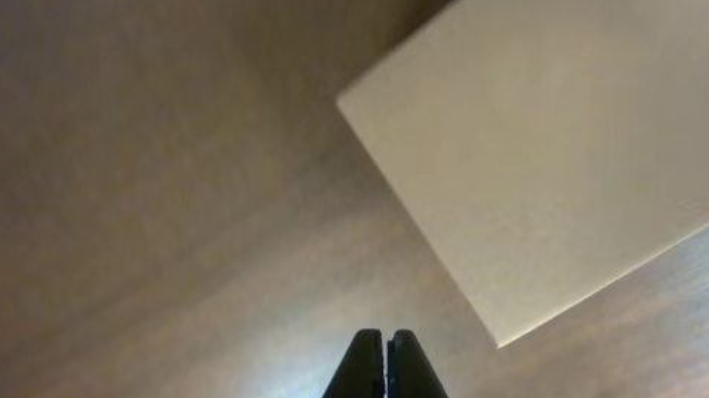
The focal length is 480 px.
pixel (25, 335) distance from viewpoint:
44.4 cm
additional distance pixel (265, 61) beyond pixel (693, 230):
13.1 cm
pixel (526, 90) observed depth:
20.4 cm
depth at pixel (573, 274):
21.9 cm
